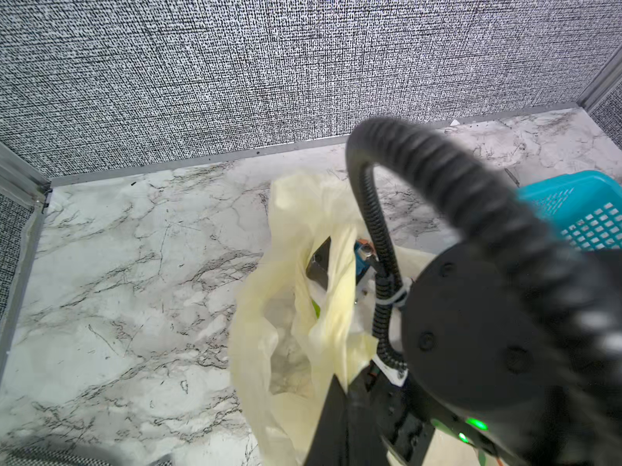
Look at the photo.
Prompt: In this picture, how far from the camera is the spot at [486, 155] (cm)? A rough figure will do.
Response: 49 cm.

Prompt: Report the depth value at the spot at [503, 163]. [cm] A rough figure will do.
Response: 48 cm.

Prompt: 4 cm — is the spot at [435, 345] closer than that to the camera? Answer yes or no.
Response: No.

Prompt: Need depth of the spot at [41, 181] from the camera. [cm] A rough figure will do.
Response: 49 cm.

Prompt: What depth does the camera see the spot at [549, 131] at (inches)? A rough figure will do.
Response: 20 in.

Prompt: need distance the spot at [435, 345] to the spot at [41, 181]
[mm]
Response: 647 mm.

